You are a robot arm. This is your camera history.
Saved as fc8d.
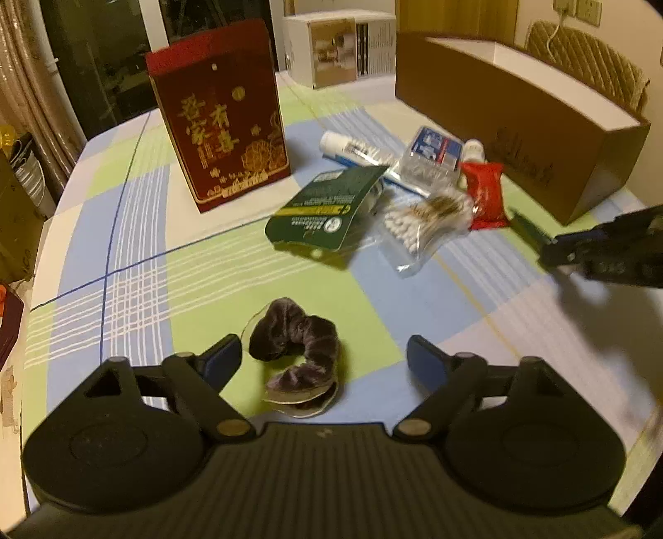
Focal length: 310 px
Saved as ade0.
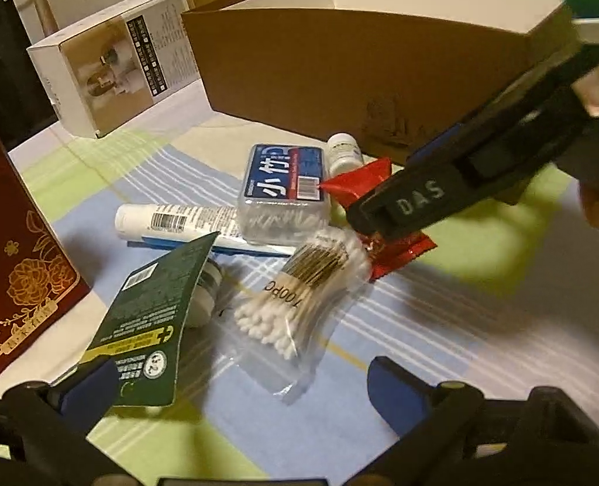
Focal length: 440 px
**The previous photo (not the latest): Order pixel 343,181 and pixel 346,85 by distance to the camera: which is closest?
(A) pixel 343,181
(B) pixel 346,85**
A

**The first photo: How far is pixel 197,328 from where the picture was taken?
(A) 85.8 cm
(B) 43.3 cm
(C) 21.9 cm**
C

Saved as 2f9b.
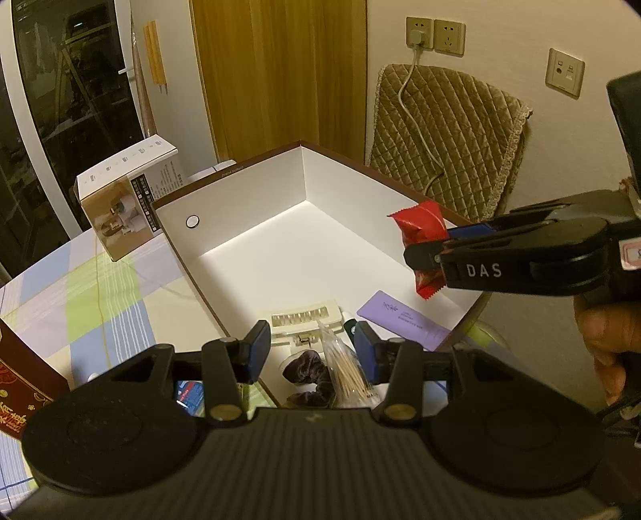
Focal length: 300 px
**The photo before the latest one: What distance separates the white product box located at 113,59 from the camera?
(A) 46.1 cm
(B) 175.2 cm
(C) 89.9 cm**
A

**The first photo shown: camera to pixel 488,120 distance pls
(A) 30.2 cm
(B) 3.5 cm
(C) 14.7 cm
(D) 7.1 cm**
A

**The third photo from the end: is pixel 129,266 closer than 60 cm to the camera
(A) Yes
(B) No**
A

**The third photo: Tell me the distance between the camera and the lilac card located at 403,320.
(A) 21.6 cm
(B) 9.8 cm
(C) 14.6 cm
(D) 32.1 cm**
D

